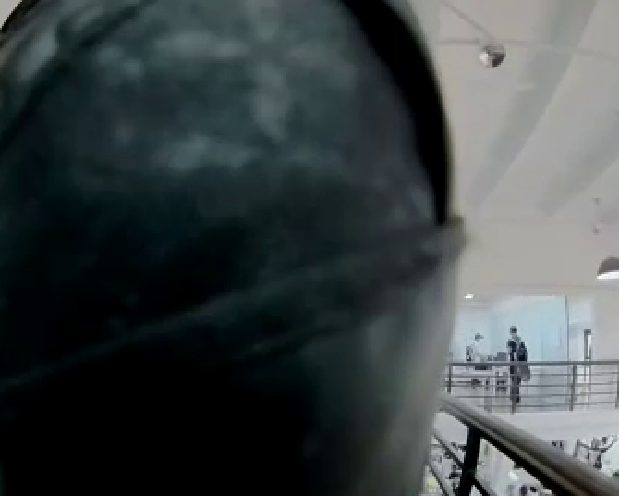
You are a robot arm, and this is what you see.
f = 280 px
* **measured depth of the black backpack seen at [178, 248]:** 9.5 cm
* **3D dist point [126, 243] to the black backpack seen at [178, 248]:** 2.0 cm
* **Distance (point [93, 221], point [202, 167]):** 4.8 cm
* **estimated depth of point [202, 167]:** 10.5 cm
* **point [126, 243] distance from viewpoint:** 8.9 cm
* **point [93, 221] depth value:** 8.6 cm
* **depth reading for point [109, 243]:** 8.6 cm
